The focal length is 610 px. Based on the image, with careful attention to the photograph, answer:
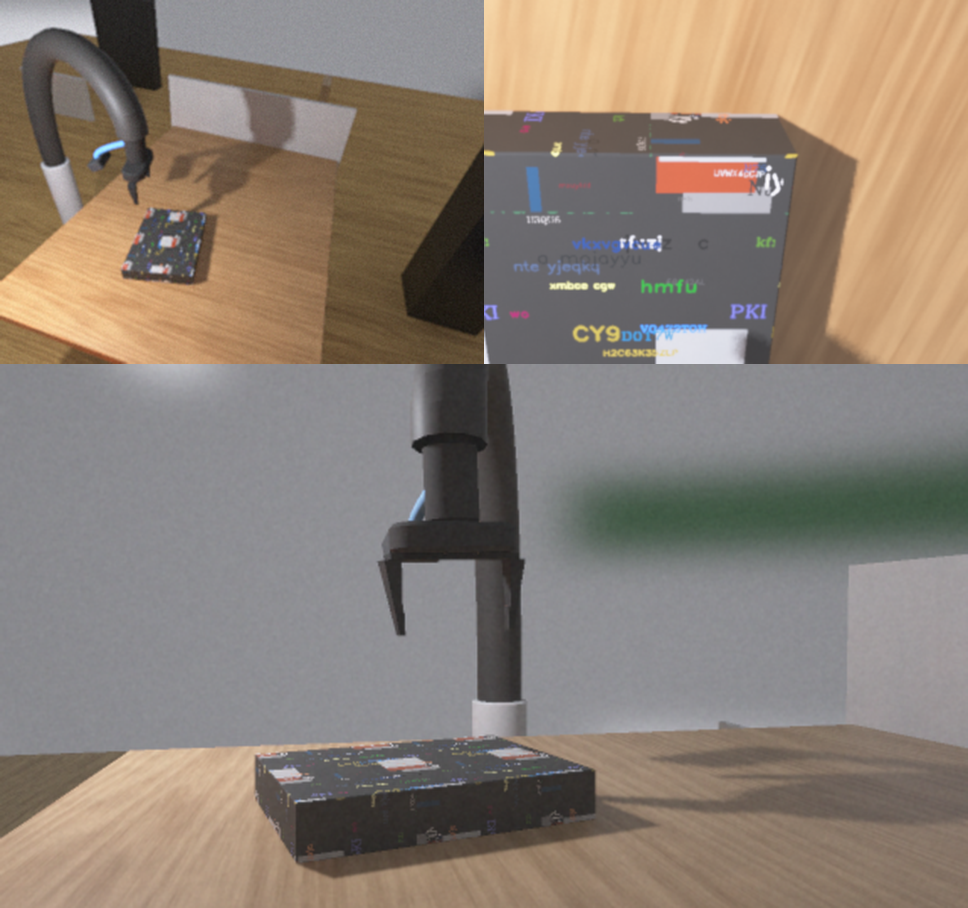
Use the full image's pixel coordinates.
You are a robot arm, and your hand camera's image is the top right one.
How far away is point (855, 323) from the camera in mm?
287

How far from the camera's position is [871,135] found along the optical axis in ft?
0.803

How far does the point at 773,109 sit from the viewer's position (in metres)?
0.235

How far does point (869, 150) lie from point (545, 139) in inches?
4.94

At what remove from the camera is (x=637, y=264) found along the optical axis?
0.699ft

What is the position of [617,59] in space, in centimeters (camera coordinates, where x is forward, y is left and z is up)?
(22.0, 3.9, 4.4)

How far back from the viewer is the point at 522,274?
0.688 feet

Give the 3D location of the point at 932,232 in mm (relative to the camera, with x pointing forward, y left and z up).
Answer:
(269, -88, -22)

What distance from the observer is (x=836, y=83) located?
0.233 metres

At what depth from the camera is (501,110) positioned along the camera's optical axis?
222 millimetres

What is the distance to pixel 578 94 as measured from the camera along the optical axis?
22.4 centimetres

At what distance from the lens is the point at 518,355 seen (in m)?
0.226

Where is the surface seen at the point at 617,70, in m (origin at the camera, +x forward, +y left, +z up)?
(0.221, 0.039, 0.040)
